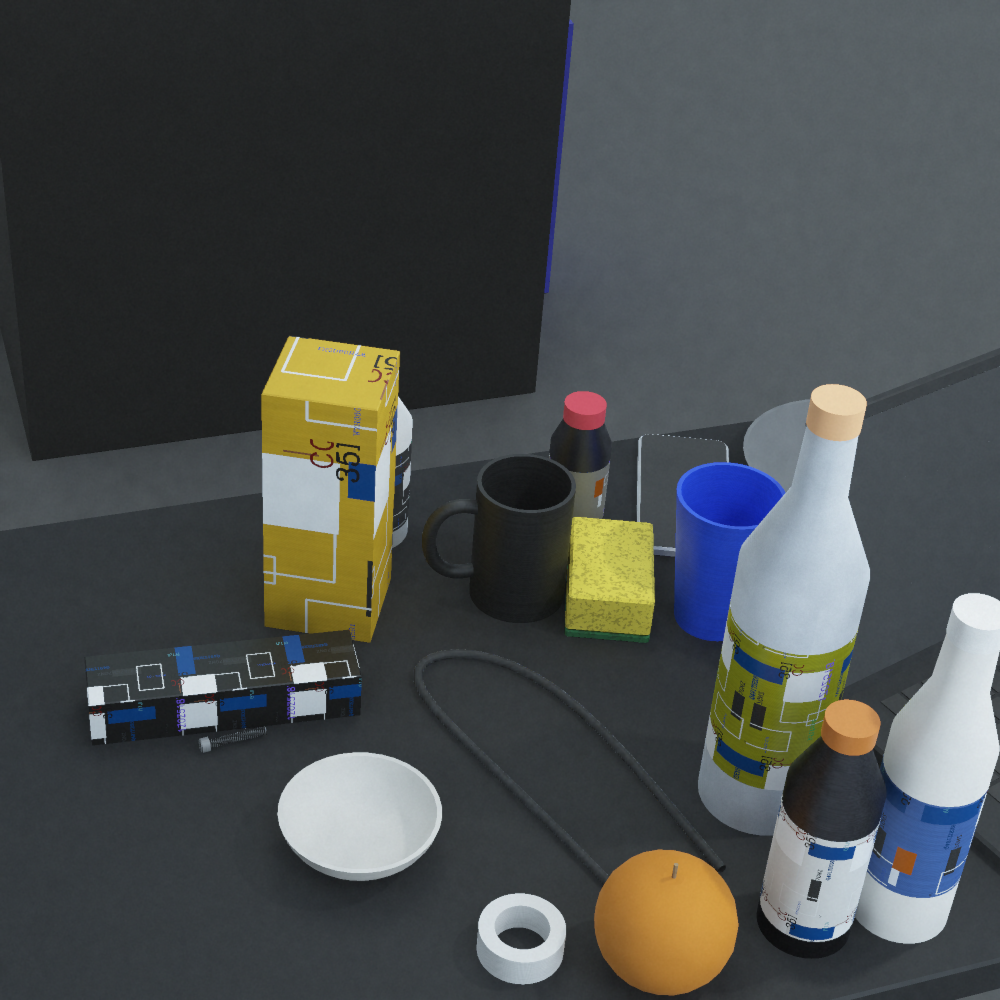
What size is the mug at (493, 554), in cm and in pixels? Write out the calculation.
Physical size ~ 11.1 cm
Endpoints: (487, 614), (505, 456)
Size in the image = sqrt((505 - 487)**2 + (614 - 456)**2) = 159 px
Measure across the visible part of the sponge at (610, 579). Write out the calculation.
Physical size ~ 6.0 cm
Endpoints: (566, 576), (653, 583)
Size in the image = sqrt((653 - 566)**2 + (583 - 576)**2) = 87 px
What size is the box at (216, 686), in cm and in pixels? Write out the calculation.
Physical size ~ 17.1 cm
Endpoints: (88, 701), (359, 671)
Size in the image = sqrt((359 - 88)**2 + (701 - 671)**2) = 273 px
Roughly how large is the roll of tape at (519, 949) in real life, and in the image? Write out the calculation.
Physical size ~ 5.3 cm
Endpoints: (517, 983), (525, 894)
Size in the image = sqrt((525 - 517)**2 + (983 - 894)**2) = 89 px
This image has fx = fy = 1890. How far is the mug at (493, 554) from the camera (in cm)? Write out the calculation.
Distance = focal length * physical size / size in the image = 1890 * 11.1 / 159 = 131.9 cm
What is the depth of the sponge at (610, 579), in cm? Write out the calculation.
Distance = focal length * physical size / size in the image = 1890 * 6.0 / 87 = 130.3 cm
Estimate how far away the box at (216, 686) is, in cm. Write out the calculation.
Distance = focal length * physical size / size in the image = 1890 * 17.1 / 273 = 118.4 cm
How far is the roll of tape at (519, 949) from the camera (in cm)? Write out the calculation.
Distance = focal length * physical size / size in the image = 1890 * 5.3 / 89 = 112.6 cm
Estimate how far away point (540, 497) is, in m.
1.330
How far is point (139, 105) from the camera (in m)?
2.684
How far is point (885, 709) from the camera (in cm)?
125.5
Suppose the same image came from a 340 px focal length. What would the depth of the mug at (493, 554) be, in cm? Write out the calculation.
Distance = focal length * physical size / size in the image = 340 * 11.1 / 159 = 23.7 cm
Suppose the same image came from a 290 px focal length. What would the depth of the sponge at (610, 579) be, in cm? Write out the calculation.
Distance = focal length * physical size / size in the image = 290 * 6.0 / 87 = 20.0 cm
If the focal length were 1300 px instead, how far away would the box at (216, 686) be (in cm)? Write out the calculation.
Distance = focal length * physical size / size in the image = 1300 * 17.1 / 273 = 81.4 cm
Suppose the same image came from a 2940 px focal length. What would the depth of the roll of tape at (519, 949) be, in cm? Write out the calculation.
Distance = focal length * physical size / size in the image = 2940 * 5.3 / 89 = 175.1 cm
